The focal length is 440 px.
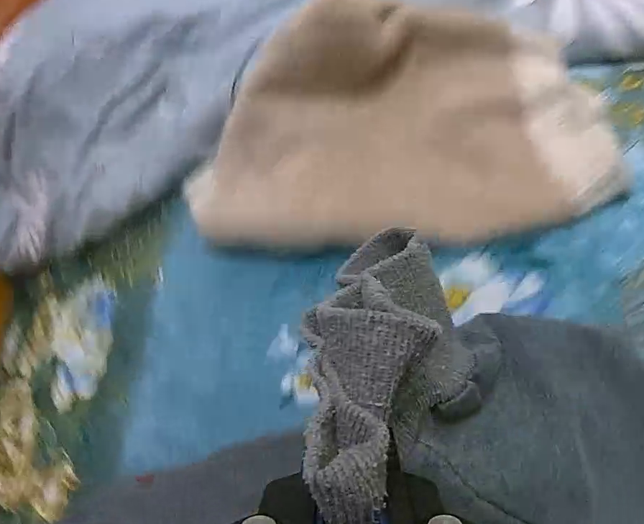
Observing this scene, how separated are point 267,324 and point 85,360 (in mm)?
318

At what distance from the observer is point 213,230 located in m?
0.473

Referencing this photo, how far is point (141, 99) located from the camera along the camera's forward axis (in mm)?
615

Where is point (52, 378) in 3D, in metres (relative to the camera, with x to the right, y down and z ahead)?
(-0.417, 0.164, 0.573)

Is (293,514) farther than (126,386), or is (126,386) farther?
(126,386)

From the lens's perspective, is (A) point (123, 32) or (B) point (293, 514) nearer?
(B) point (293, 514)

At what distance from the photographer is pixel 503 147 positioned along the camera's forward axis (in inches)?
13.77

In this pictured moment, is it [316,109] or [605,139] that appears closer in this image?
[605,139]

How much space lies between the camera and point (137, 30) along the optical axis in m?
0.608

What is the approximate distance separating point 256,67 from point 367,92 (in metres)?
0.123

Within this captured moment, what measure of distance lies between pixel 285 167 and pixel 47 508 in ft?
1.817

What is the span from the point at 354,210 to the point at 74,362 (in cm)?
46.3

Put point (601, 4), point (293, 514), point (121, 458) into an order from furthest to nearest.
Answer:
point (121, 458) → point (601, 4) → point (293, 514)

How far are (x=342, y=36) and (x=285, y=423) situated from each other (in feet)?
1.207

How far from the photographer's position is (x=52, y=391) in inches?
22.00

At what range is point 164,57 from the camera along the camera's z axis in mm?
607

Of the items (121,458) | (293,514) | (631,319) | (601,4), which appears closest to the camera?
(293,514)

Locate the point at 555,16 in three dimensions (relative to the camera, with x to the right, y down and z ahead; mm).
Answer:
(230, -259, 356)

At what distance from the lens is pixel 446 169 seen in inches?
14.29

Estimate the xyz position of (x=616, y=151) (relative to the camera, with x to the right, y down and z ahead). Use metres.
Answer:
(0.238, -0.099, 0.298)

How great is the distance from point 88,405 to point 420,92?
54.3 cm

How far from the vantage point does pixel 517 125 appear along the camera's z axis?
351mm

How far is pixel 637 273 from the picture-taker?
274mm
